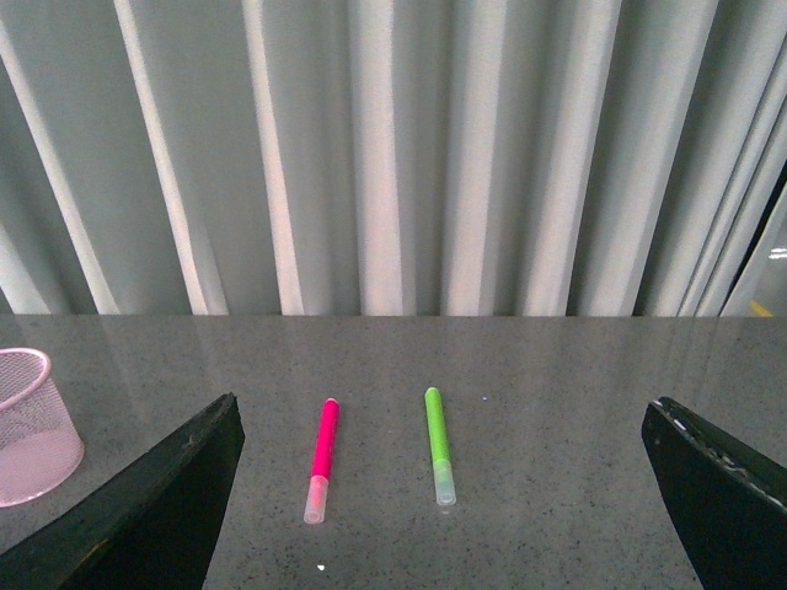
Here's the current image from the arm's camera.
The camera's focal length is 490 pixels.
The side offset from the fingertips to the pink pen works out to 71 millimetres to the left.
In this image, the depth of the pink pen is roughly 435 millimetres.
Aligning the fingers with the pink pen, as seen in the wrist camera, takes a vertical move of 264 millimetres down.
